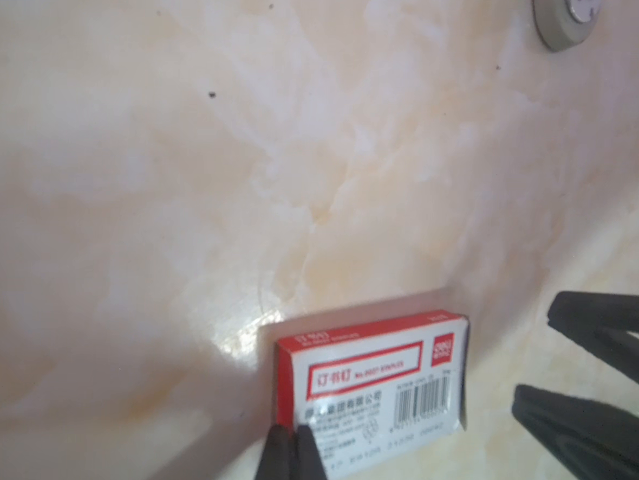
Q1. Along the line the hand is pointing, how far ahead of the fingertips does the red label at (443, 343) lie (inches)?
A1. Looks like 1.2 inches.

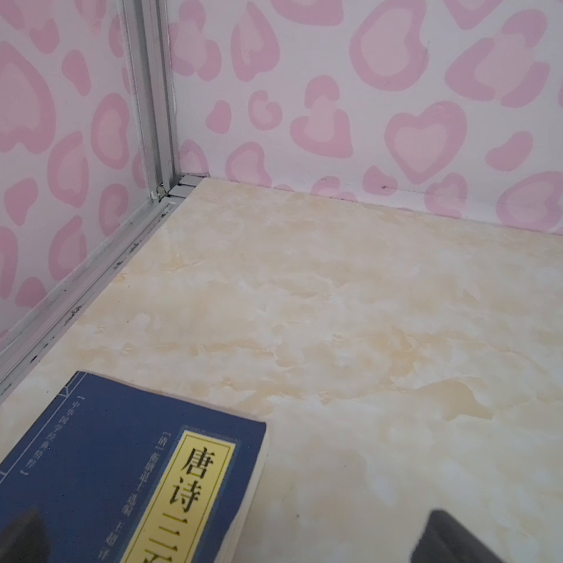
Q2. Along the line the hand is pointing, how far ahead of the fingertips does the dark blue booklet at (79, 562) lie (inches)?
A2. Looks like 1.8 inches.

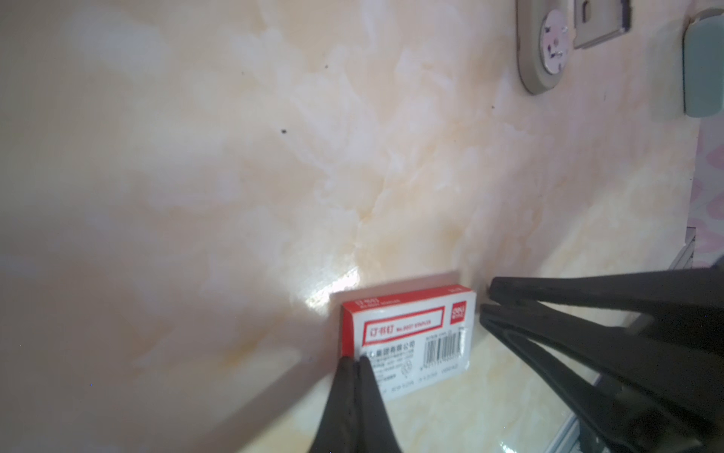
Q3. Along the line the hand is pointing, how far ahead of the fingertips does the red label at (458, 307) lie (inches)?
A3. Looks like 1.1 inches.

